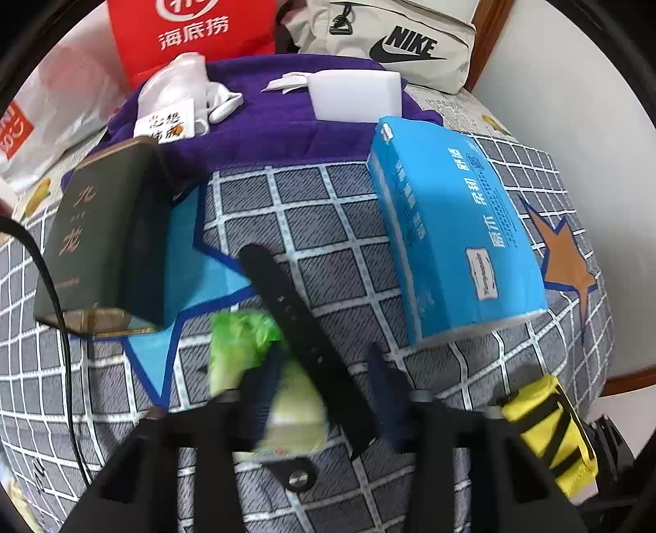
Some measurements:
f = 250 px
How far off is the point at column 408, row 351 from whoever took this picture (centimetres)? No need to be exact. Answer in a sentence.
Relative to the camera, the point at column 408, row 351 sits at a depth of 15 cm.
Compute the depth of the point at column 386, row 216 in camera coordinates. Answer in centimetres. No need to be exact. Answer in a sentence.
The scene depth at the point at column 386, row 216 is 17 cm.
What depth would a depth sensor at the camera report for the point at column 132, row 187 (centimetres)? No need to be exact. Answer in a sentence.
The point at column 132, row 187 appears at a camera distance of 10 cm.
Could you estimate how far the point at column 349, row 175 is from the camera (centimetres)? No need to be exact. Answer in a sentence.
Relative to the camera, the point at column 349, row 175 sits at a depth of 19 cm.
Would the point at column 314, row 70 be farther from the viewpoint than the point at column 487, row 414? True or false?
True
camera to the point at column 370, row 497 distance pls
Answer in centimetres. No need to be exact. Answer in a sentence.
The z-distance from the camera to the point at column 370, row 497 is 11 cm.
